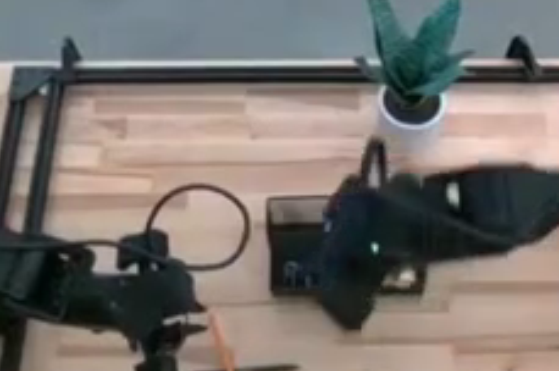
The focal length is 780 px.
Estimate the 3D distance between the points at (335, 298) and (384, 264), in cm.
6.2
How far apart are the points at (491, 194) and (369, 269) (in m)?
0.179
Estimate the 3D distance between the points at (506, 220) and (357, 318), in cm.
19.5
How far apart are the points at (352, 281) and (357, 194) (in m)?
0.122
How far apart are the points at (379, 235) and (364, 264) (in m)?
0.134
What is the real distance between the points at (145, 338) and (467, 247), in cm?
40.1
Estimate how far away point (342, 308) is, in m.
0.767
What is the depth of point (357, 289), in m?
0.780
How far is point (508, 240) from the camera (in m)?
0.661
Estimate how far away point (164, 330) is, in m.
0.867
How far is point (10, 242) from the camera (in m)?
0.756
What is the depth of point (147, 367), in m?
0.849
